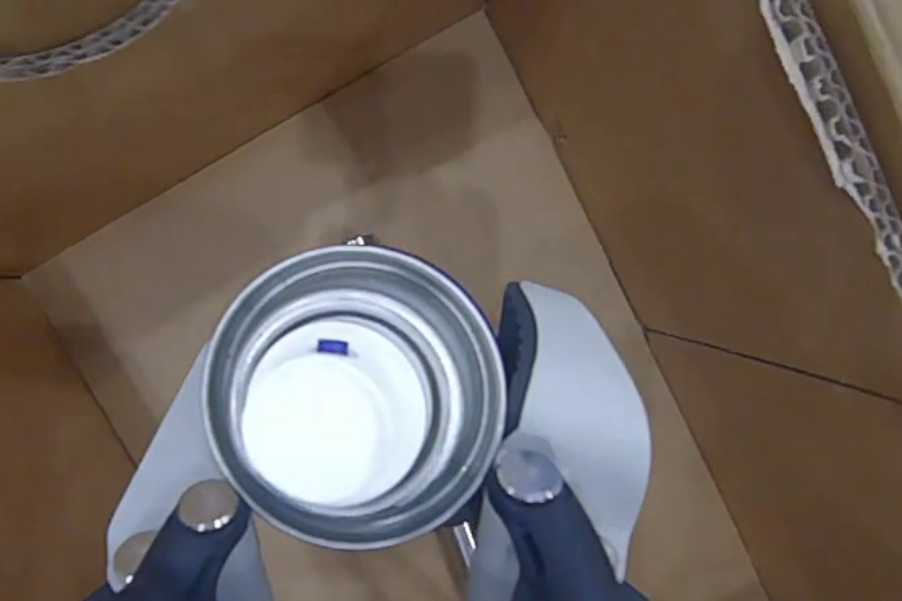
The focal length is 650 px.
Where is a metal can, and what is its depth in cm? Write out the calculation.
Pixel: (351, 395)
Edges: (354, 244), (354, 547)
Size in the image = 547 - 244 = 303 px
Physical size ≈ 4.3 cm
Depth = focal length * physical size / size in the image = 650 * 4.3 / 303 = 9.2 cm
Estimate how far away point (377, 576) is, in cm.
28.7
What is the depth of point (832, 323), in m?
0.146
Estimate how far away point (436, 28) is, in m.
0.253
